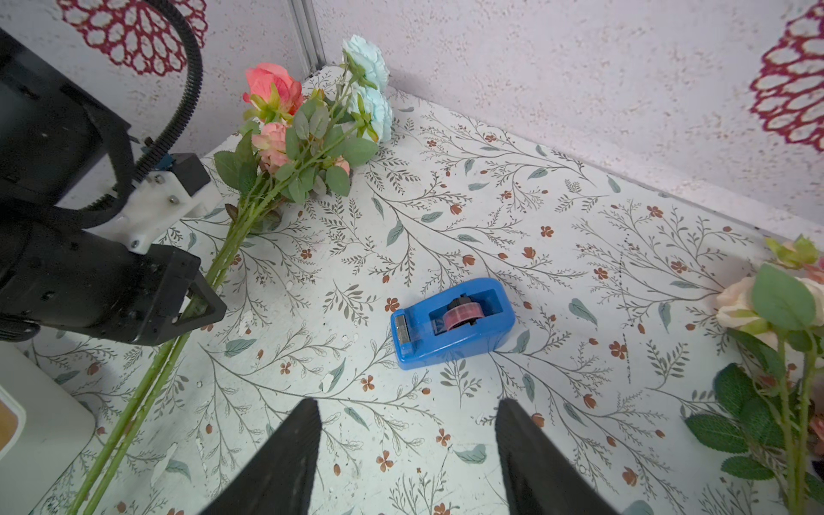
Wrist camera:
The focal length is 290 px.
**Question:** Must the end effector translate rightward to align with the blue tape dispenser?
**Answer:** Yes

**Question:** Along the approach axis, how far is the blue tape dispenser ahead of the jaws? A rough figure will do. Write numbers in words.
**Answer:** Fifteen centimetres

